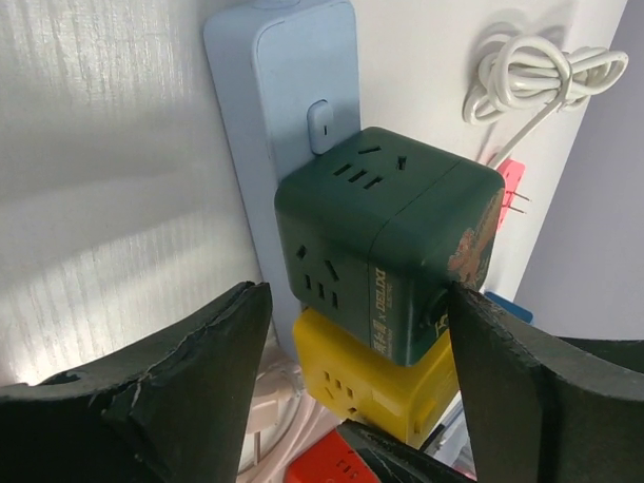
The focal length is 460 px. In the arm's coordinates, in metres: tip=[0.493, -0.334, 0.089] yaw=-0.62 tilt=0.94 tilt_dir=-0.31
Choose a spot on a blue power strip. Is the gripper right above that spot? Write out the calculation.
Blue power strip: pixel (265, 93)
Where the gripper would land: (352, 281)
Gap right in the image ≈ -0.003 m
Gap up in the image ≈ 0.056 m
Image right, in the arm's axes = (cos(yaw), sin(yaw)) = (cos(-0.62), sin(-0.62)) = (0.814, -0.581)
Image up, in the arm's axes = (-sin(yaw), cos(yaw)) = (0.581, 0.814)
Move = gap right · image right + gap up · image up = -0.003 · (0.814, -0.581) + 0.056 · (0.581, 0.814) = (0.030, 0.047) m
New position = tip + move = (0.493, -0.334) + (0.030, 0.047) = (0.523, -0.287) m
Length of the move = √(0.030² + 0.047²) = 0.056 m
Lined up (within 0.02 m)? 0.056 ≥ 0.02, so no
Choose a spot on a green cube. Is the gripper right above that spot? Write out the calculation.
Green cube: pixel (386, 240)
Where the gripper would land: (352, 281)
Gap right in the image ≈ -0.004 m
Gap up in the image ≈ 0.027 m
Image right, in the arm's axes = (cos(yaw), sin(yaw)) = (cos(-0.62), sin(-0.62)) = (0.814, -0.581)
Image up, in the arm's axes = (-sin(yaw), cos(yaw)) = (0.581, 0.814)
Move = gap right · image right + gap up · image up = -0.004 · (0.814, -0.581) + 0.027 · (0.581, 0.814) = (0.012, 0.024) m
New position = tip + move = (0.493, -0.334) + (0.012, 0.024) = (0.505, -0.310) m
Length of the move = √(0.012² + 0.024²) = 0.027 m
Lined up (within 0.02 m)? 0.027 ≥ 0.02, so no
